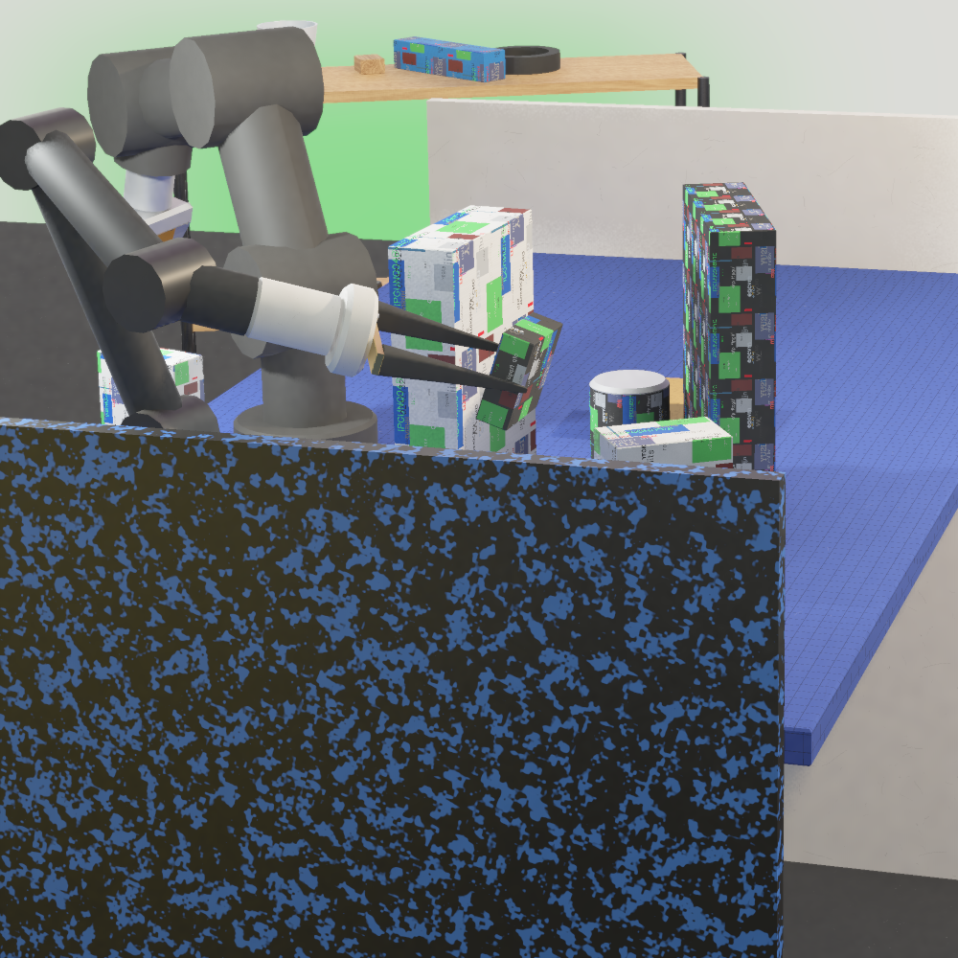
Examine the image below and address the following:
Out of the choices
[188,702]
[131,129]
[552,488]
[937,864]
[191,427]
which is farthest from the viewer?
[937,864]

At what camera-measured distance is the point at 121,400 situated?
266.8 centimetres

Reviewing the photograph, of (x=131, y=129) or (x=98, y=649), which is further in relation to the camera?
(x=131, y=129)

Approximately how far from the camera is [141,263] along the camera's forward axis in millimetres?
2261

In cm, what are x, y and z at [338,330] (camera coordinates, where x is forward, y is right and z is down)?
(230.7, -10.7, -11.3)

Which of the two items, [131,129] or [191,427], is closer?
[191,427]

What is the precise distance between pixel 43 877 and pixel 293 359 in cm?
75.3

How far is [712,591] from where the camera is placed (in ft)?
6.83

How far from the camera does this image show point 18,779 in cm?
230.5

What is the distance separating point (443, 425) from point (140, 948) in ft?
1.76

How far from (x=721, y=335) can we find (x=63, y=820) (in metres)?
0.71

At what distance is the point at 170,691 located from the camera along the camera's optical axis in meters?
2.24

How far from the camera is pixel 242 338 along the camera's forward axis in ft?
9.66

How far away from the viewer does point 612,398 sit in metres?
2.78

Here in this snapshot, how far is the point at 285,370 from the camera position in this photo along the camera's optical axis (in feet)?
9.62

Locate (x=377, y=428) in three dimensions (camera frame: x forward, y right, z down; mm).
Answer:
(3066, -102, -51)

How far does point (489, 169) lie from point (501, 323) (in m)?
1.18

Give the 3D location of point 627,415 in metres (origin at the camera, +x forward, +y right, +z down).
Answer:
(2.779, 0.136, -0.058)

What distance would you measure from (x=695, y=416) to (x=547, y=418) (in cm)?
38.0

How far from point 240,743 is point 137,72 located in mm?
1117

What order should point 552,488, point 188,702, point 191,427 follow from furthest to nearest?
point 191,427, point 188,702, point 552,488

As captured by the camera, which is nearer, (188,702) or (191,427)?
(188,702)

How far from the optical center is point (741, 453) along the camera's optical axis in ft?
8.64
